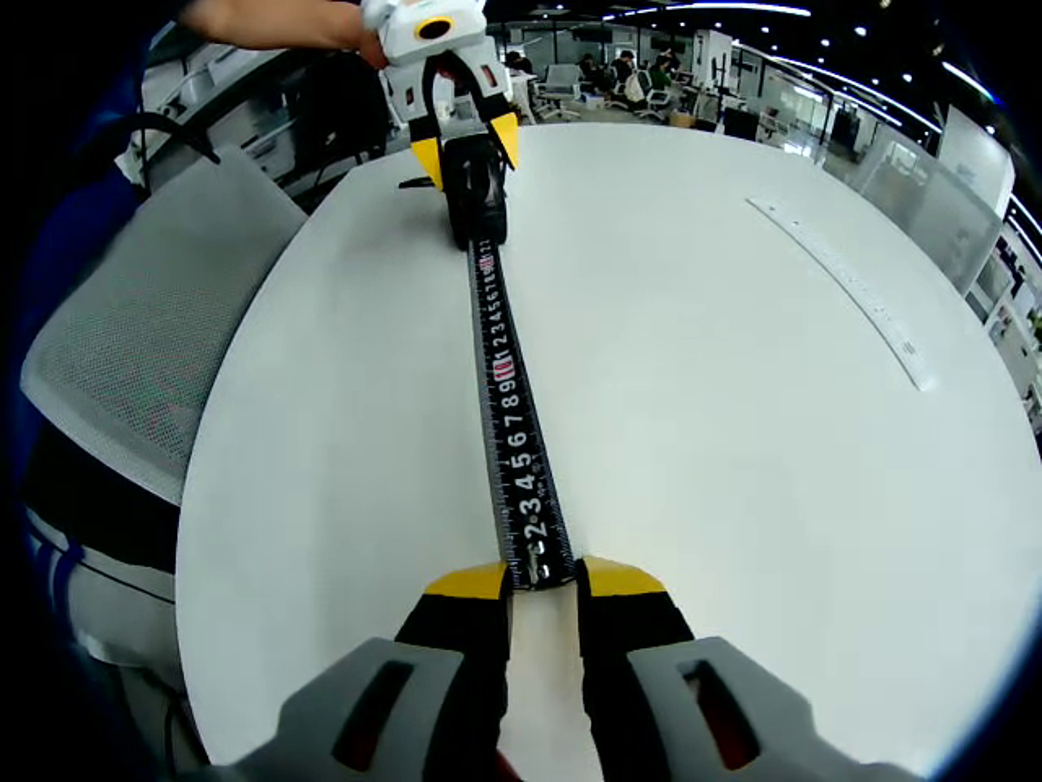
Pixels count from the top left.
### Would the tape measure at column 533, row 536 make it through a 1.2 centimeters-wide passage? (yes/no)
no

